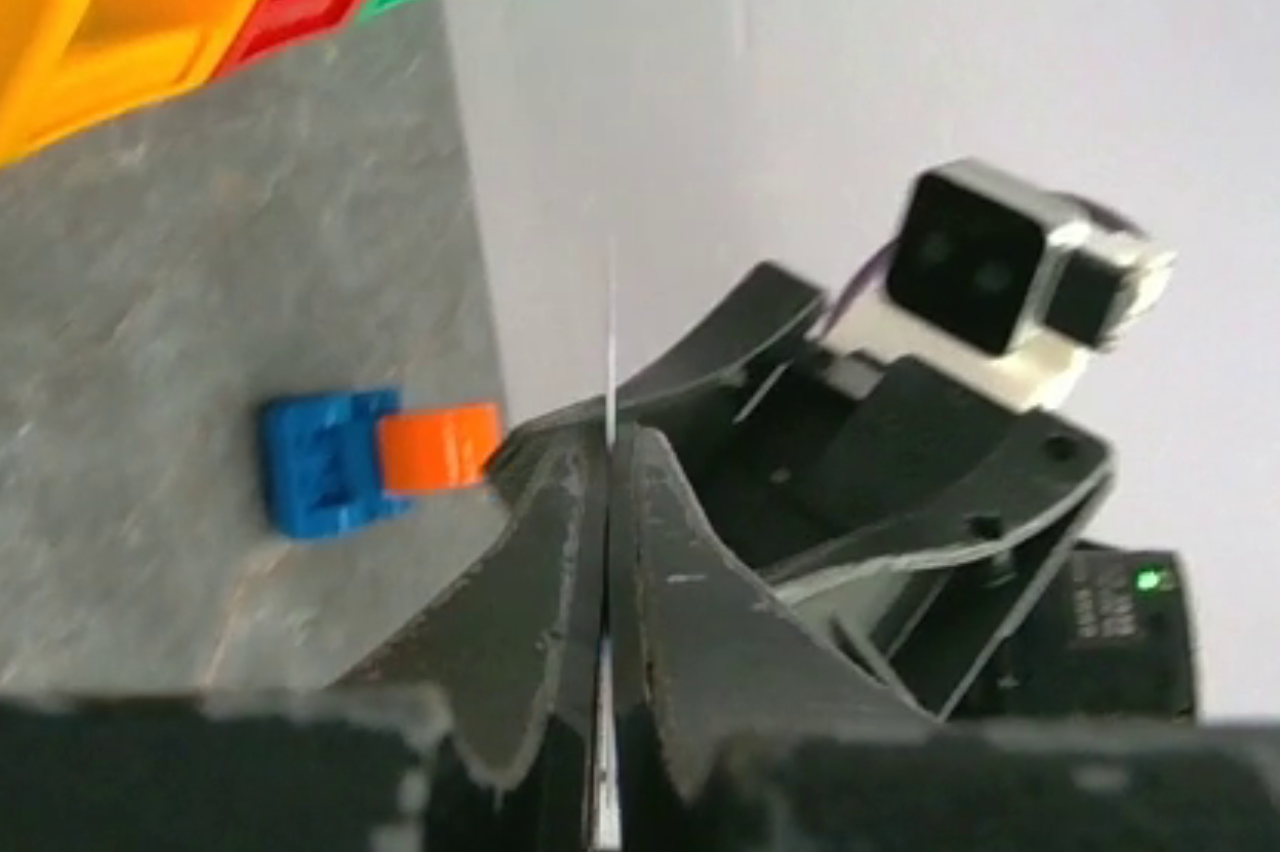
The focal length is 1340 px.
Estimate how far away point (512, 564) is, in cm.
10.2
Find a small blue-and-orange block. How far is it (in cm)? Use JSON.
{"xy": [364, 459], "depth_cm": 54.8}
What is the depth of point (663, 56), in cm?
77.0
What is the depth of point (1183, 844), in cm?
3.1
